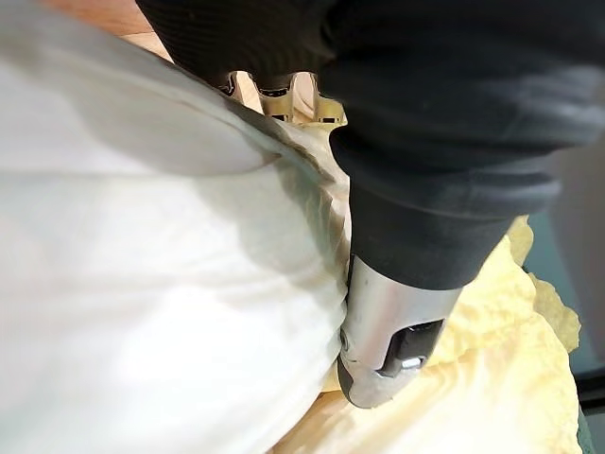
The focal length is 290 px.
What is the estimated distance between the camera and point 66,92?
0.079m

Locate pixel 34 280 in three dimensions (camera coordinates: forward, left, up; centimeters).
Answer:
(6.3, 6.1, -1.0)

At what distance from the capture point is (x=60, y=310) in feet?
0.206

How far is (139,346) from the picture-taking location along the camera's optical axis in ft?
0.217

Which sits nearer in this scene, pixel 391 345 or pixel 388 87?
pixel 388 87

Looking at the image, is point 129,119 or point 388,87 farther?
point 129,119

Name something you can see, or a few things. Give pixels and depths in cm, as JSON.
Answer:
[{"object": "white stalk", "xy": [143, 285], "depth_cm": 7.1}]

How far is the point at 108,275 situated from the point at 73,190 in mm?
24

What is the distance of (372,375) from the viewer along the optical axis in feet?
0.297

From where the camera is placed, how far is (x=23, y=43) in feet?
0.247

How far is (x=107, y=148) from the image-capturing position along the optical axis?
7.9cm

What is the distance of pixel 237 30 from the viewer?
0.073 meters

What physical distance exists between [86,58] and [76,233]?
54mm

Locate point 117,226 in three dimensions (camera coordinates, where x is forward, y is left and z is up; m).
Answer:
(0.073, 0.049, 0.002)

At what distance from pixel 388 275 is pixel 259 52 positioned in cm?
7.0

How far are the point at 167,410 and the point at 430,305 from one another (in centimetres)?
6.8

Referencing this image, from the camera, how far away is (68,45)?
81 mm
